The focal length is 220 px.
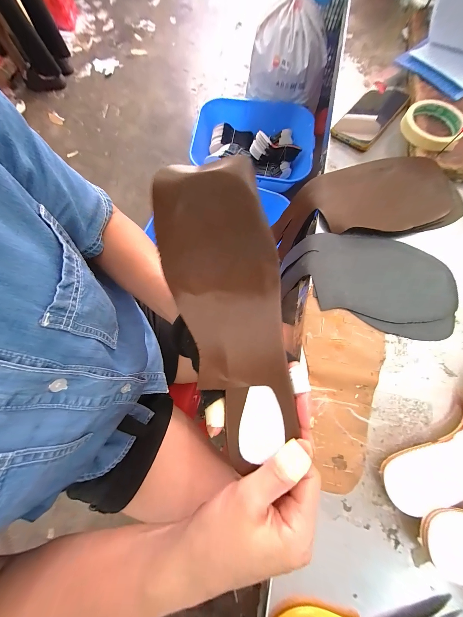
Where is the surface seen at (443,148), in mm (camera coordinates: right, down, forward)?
(336, -252, 348)

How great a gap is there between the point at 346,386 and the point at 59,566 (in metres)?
0.320

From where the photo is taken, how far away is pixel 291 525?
0.473 ft

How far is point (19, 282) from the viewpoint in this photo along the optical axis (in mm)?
144

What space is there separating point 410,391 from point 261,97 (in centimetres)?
157.2

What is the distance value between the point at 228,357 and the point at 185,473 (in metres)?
0.295

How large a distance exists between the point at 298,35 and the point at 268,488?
1543 mm

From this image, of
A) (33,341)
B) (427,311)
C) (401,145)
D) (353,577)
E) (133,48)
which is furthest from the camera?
(133,48)

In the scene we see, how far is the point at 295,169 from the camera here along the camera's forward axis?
117.1 cm

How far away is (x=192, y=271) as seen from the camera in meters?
0.191

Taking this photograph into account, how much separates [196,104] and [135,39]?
81.3cm

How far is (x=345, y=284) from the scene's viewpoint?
12.19 inches

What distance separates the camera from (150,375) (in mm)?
331

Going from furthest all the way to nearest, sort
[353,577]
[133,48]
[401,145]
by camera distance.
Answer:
[133,48], [401,145], [353,577]

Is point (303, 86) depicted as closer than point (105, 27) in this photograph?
Yes

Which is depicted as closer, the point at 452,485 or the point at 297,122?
the point at 452,485

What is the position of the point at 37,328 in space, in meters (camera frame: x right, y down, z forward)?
(-0.136, 0.014, 0.155)

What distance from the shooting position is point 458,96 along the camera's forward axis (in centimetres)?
39.5

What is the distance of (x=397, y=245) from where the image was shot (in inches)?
12.76

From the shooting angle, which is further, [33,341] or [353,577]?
[353,577]

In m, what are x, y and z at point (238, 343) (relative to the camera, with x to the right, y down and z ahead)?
(0.006, 0.029, 0.186)

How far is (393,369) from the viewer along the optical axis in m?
0.279

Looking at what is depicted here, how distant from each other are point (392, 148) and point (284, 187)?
2.339 feet
